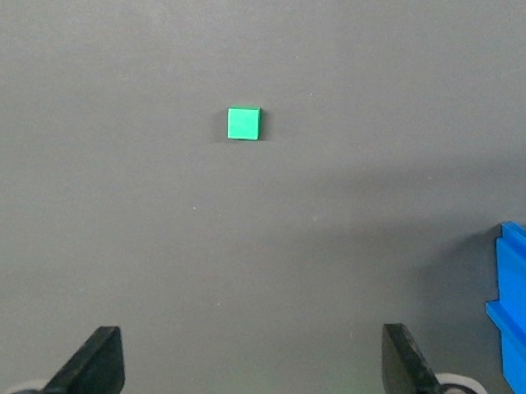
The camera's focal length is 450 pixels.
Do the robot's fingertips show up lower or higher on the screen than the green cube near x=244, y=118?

Lower.

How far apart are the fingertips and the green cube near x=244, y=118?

Around 403 mm.

